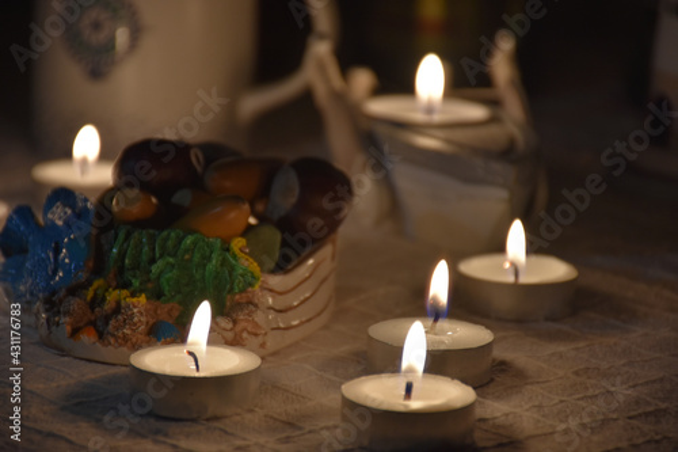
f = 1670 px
Question: How wide should I open the fingers to get around the tealight candle seen at (410,405)?
Answer: ~3.8 cm

Question: Could you tell me the width of the lit tealight candle seen at (195,375)?
Answer: ~3.8 cm

